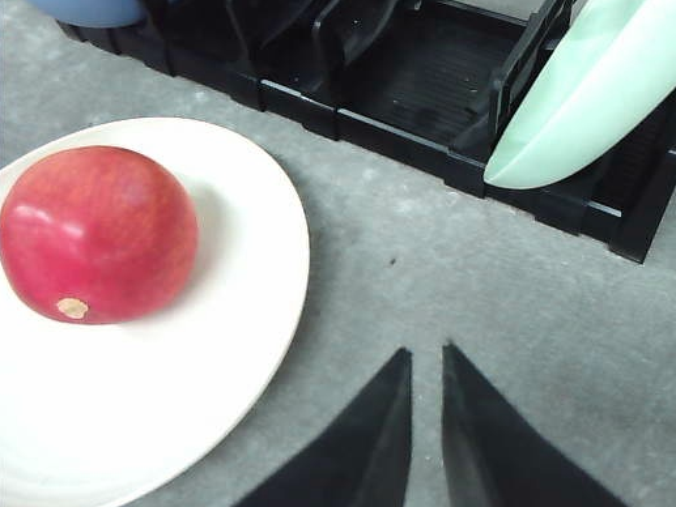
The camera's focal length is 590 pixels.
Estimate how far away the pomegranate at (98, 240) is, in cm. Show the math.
Actual size ≈ 7.2 cm
Edge pixels: (98, 147), (98, 323)
Apparent size = 323 - 147 = 176 px
Distance from the camera = focal length * actual size / apparent size = 590 * 7.2 / 176 = 24.1 cm
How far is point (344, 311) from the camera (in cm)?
28.1
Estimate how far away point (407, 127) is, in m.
0.332
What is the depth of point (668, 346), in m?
0.257
